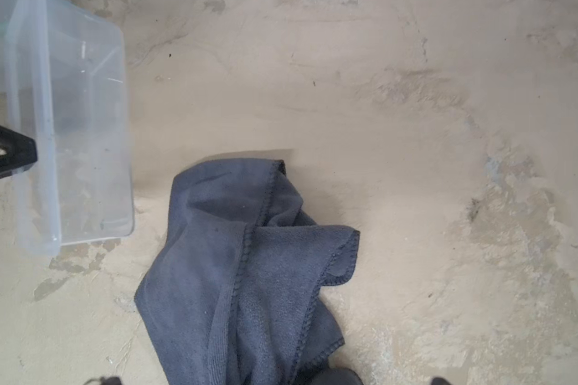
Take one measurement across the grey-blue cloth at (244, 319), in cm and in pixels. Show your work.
Physical span ≈ 14.8 cm
Opposite edges: (147, 329), (329, 312)
Apparent span = √((329 − 147)² + (329 − 312)²) = 183 px
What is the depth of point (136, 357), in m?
0.27
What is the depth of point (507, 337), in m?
0.26
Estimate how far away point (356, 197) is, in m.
0.28
